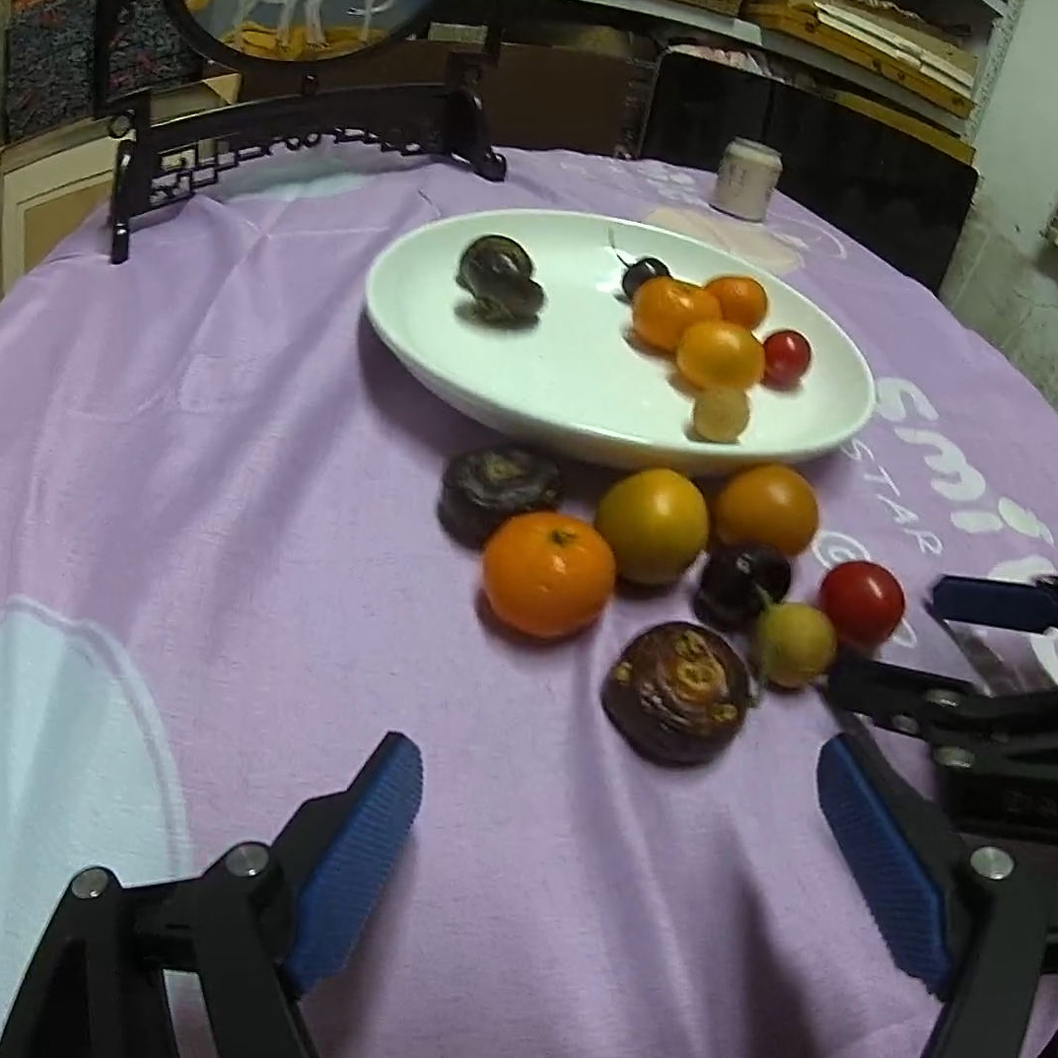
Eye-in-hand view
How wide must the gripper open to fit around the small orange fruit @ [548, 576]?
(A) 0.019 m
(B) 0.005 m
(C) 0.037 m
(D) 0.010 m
C

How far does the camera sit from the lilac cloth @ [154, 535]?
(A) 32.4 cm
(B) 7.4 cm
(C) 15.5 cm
C

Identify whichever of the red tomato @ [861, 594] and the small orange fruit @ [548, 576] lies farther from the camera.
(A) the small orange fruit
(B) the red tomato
B

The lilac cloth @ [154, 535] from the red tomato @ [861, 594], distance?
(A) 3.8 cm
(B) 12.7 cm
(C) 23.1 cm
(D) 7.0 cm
C

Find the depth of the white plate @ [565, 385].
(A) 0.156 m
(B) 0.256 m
B

